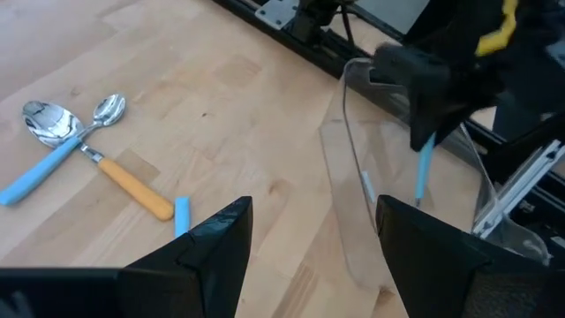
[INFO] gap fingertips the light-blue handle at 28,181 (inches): 12.2
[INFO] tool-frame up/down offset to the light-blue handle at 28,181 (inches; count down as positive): 2.3
